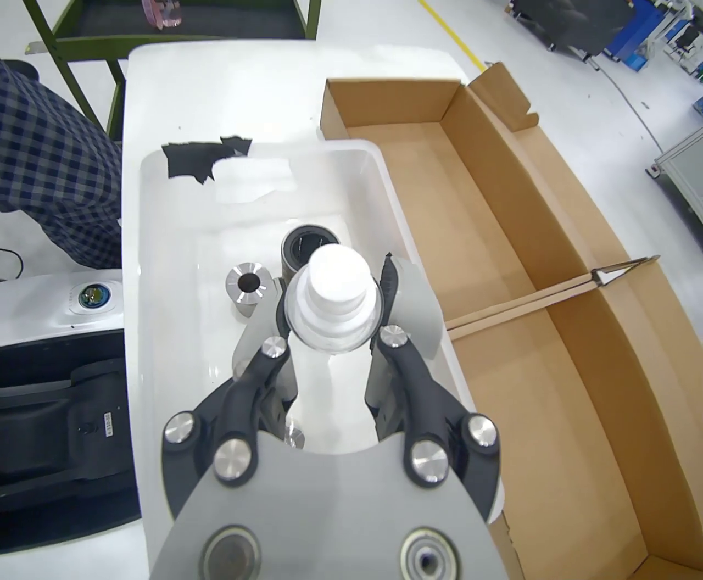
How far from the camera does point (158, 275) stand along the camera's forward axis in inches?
8.19

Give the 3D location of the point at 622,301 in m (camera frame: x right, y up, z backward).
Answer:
(0.315, -0.027, -0.266)

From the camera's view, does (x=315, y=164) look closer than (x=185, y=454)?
No

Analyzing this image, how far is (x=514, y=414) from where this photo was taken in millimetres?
262

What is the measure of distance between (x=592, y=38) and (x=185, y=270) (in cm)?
391.8

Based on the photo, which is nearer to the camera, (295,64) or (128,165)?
(128,165)

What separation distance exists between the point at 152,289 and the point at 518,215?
40.6 cm

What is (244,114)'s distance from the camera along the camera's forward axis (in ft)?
1.179

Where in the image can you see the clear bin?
(379, 182)

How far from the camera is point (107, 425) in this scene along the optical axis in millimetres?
450

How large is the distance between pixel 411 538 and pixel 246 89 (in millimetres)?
489

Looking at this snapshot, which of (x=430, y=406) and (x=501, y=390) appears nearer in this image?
(x=430, y=406)

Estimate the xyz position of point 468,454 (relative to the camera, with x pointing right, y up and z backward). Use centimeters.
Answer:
(3.2, -4.4, -6.2)

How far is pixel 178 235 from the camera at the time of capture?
0.268 m

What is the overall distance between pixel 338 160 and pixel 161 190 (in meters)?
0.155

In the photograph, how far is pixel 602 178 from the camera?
5.004 ft

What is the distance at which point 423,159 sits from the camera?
38.1 centimetres

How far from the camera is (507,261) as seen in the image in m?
0.335
